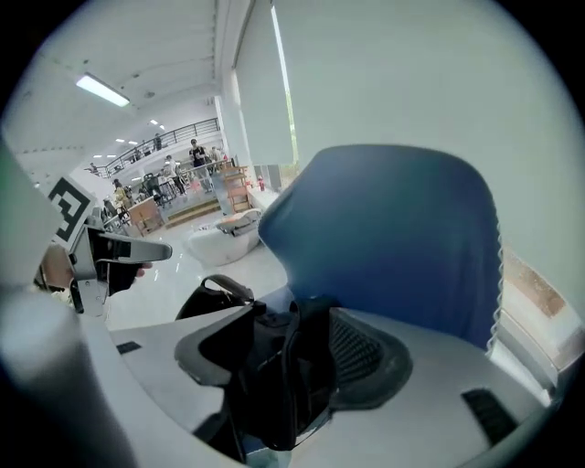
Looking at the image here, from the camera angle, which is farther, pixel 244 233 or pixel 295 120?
pixel 244 233

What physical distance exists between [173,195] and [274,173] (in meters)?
4.779

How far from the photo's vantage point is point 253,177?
92.48 inches

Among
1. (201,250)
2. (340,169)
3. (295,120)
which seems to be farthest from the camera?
(201,250)

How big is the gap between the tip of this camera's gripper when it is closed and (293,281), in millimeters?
282

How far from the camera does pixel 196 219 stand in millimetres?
2576

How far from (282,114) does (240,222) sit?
0.862 meters

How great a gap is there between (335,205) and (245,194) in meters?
1.757

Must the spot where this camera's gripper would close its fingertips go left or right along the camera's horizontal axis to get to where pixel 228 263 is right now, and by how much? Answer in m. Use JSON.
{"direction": "left", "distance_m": 0.602}

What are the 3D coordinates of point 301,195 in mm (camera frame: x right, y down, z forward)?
(18, -84, 267)

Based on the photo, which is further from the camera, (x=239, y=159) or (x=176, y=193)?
(x=176, y=193)

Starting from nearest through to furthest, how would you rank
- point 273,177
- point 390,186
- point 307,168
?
point 390,186, point 307,168, point 273,177

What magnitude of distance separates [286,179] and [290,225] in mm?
1497

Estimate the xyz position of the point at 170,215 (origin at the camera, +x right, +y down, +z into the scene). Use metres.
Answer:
(-2.675, -0.489, 2.441)

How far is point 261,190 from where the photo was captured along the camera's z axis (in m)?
1.890

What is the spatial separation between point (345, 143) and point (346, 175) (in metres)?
0.437

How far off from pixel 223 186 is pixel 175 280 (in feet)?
5.266

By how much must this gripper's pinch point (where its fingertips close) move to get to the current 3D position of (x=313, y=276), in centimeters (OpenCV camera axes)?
(5.1, 2.9, 17.7)

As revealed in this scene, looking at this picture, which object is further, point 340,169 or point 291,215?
point 291,215

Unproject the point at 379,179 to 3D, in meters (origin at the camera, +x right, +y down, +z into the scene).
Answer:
(0.107, -0.071, 0.145)

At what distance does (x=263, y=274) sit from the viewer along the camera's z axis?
1081mm

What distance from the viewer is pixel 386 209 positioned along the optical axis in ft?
0.478

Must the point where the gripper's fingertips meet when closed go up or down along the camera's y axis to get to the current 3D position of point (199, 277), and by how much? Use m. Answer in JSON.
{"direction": "down", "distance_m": 0.327}

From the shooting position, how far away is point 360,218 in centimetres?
17.6

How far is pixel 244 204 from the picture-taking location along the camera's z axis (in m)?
2.371

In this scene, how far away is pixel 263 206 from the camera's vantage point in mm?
1337

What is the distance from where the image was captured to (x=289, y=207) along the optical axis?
11.56 inches
